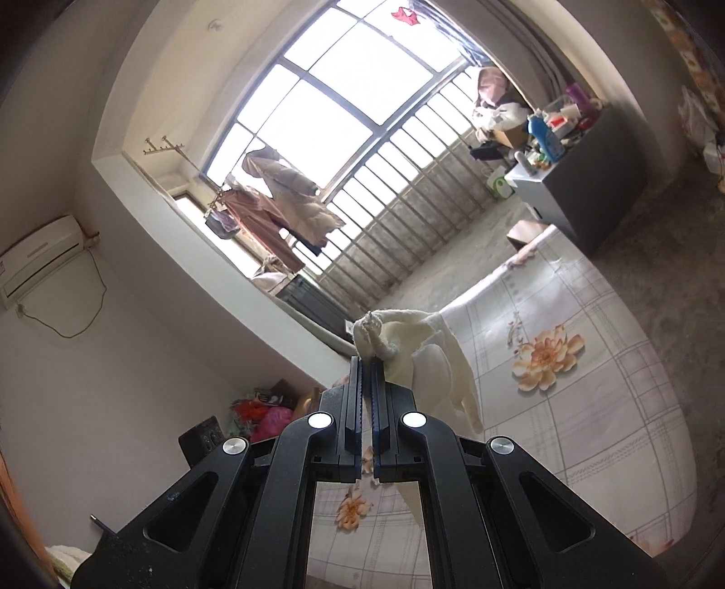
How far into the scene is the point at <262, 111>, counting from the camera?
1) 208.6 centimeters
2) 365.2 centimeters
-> 1
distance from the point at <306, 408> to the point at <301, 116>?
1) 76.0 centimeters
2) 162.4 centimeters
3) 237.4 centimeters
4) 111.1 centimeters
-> 3
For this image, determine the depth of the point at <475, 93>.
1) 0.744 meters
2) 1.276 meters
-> 2
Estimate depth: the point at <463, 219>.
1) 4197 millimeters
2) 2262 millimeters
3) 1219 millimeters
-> 2
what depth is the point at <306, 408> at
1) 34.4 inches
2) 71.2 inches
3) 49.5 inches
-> 3
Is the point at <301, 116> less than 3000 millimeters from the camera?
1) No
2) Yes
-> 2
